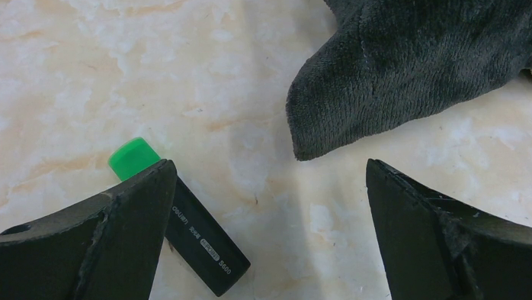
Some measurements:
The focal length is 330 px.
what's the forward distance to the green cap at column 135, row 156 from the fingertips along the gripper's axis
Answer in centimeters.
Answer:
Roughly 3.4 centimeters.
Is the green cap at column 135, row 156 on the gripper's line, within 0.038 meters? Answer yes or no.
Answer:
no
